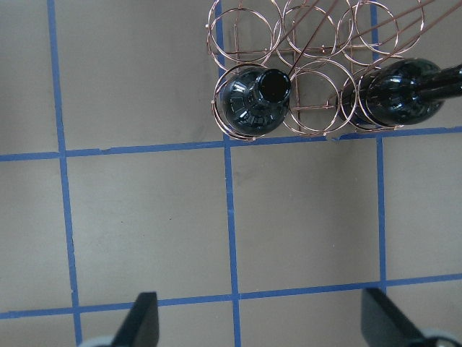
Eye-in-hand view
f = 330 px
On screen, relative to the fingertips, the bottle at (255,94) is higher.
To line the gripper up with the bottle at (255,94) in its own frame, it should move 1 centimetre to the right and 11 centimetres up.
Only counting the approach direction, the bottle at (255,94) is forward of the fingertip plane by 11 centimetres.
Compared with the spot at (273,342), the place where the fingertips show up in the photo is higher.
